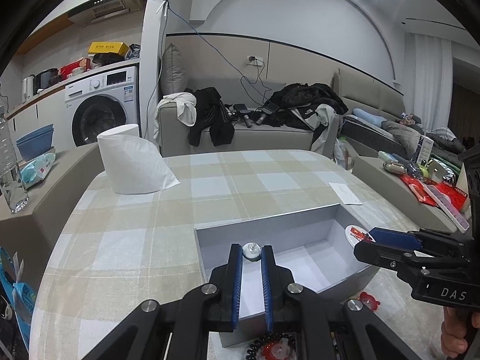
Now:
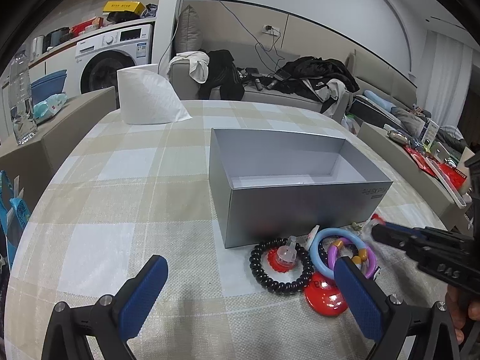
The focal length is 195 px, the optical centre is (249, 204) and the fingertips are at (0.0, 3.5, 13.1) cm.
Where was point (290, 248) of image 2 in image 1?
[283, 346]
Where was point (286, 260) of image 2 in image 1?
[280, 358]
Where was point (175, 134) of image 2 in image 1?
[163, 208]
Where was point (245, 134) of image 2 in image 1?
[229, 228]
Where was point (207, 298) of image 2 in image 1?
out of view
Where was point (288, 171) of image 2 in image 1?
[283, 248]
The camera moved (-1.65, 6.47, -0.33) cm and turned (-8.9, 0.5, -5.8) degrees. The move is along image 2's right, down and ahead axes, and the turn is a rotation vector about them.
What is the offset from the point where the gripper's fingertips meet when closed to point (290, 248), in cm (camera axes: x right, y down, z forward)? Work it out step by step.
Match in image 1: (283, 346)
Lens distortion: too large to triangulate
Estimated depth ≈ 14.9 cm
Right of the camera ≈ 3.2 cm
Down from the camera ≈ 3.5 cm
From the fingertips = (right, down, depth) - fingertips = (3.2, 3.5, 14.9) - (0.0, 3.5, 13.1) = (3.2, 0.0, 1.8) cm
Between the fingers? no
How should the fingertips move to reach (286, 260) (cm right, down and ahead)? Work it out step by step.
Match in image 1: (280, 358)
Lens distortion: too large to triangulate
Estimated depth ≈ 14.5 cm
Right of the camera = (x - centre x) · depth / focal length = (286 - 249) · 14.5 / 195 = 2.8 cm
Down from the camera = (y - centre y) · depth / focal length = (260 - 204) · 14.5 / 195 = 4.2 cm
From the fingertips = (right, down, depth) - fingertips = (2.8, 4.2, 14.5) - (0.0, 3.5, 13.1) = (2.8, 0.7, 1.4) cm
Between the fingers? maybe
